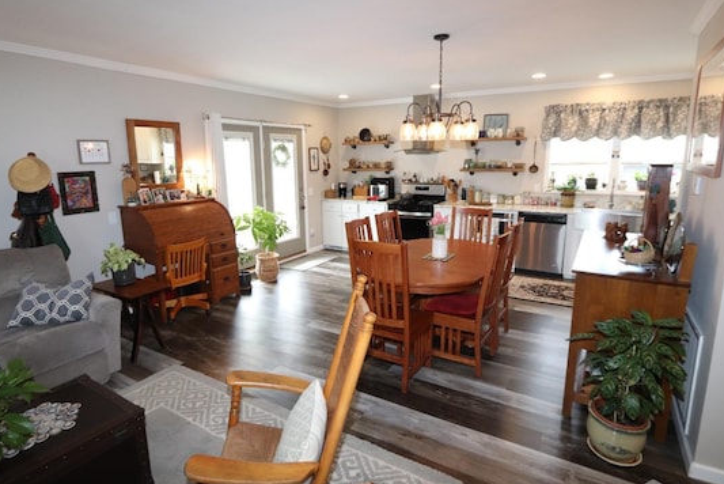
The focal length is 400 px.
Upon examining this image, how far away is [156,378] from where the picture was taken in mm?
2893

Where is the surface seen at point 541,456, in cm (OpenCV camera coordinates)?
(95, 113, 218)

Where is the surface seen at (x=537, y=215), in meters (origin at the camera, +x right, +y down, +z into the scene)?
(2.26, -0.35, 5.24)

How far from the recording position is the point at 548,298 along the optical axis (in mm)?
4500

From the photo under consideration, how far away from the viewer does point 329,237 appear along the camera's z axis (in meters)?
6.99

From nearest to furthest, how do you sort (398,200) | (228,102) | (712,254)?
(712,254), (228,102), (398,200)

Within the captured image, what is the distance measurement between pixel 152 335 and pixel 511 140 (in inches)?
203

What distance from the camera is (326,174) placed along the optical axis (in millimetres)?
6956

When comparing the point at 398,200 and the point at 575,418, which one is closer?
the point at 575,418

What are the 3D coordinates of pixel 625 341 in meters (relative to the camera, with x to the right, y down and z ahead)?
(1.30, 0.49, 2.03)

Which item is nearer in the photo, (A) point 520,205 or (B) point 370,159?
(A) point 520,205

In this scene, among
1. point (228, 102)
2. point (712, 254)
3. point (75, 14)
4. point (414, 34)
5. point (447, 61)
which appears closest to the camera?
point (712, 254)

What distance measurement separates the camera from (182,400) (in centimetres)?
265

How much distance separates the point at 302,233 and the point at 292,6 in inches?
174

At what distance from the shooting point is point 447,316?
2.96 metres

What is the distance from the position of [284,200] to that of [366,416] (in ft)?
14.0

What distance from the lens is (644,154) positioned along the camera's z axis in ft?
17.1

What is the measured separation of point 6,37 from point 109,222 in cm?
169

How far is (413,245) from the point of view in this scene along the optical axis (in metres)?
3.81

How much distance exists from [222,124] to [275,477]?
4540mm

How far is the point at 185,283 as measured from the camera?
388 centimetres

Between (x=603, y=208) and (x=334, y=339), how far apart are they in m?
3.96
